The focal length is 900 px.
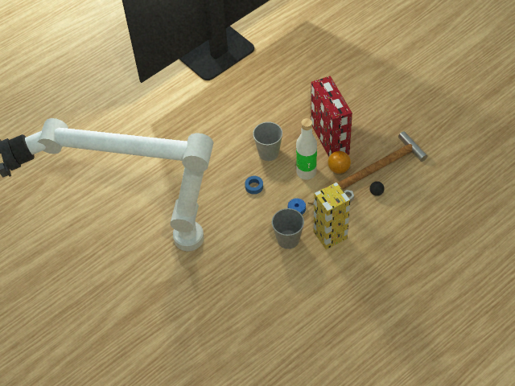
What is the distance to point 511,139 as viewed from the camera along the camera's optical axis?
273.1cm

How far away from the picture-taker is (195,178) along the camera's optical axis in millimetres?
2278

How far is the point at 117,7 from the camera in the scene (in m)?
3.139

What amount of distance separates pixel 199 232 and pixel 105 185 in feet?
1.170

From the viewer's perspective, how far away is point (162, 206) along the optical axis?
264.2 centimetres

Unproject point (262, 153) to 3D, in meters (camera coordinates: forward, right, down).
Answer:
(2.688, 0.016, -0.120)

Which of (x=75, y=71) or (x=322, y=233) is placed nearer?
(x=322, y=233)

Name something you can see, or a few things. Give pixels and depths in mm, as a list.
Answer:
- gear [298, 204]: 2604 mm

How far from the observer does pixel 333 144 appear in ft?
8.694

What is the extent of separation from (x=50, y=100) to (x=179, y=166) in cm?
51.8

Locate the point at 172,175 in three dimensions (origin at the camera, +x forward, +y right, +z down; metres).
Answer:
(2.706, -0.257, -0.052)

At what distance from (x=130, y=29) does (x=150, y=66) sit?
0.632ft

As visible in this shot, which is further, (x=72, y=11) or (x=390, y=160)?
(x=72, y=11)

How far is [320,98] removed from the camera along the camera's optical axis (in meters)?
2.600

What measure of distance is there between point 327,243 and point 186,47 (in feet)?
2.688

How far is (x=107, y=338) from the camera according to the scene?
2.402 m

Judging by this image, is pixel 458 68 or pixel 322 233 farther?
pixel 458 68

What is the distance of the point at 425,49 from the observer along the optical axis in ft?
9.718
